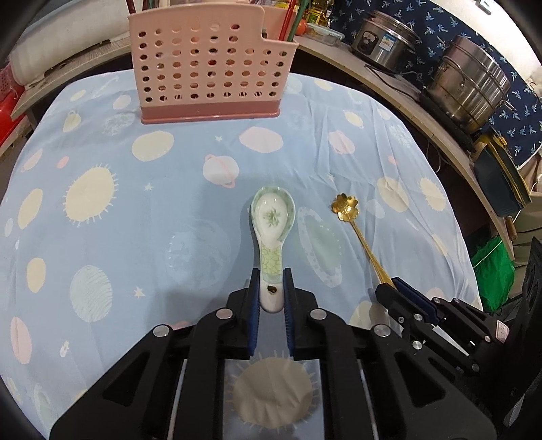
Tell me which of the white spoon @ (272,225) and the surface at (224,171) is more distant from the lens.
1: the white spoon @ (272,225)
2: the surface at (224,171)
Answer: 2
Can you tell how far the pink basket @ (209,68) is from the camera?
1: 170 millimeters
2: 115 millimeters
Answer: 1
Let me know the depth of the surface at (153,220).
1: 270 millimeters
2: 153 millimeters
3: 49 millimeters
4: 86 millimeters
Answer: 2
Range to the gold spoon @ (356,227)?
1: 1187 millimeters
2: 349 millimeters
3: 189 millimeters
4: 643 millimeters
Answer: 3
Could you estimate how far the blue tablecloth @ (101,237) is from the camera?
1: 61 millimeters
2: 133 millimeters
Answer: 2
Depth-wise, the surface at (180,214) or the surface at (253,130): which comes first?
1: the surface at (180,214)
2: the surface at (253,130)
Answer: 1
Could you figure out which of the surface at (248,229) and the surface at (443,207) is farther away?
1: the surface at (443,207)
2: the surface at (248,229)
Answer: 1
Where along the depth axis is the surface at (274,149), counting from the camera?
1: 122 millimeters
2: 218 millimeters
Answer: 2
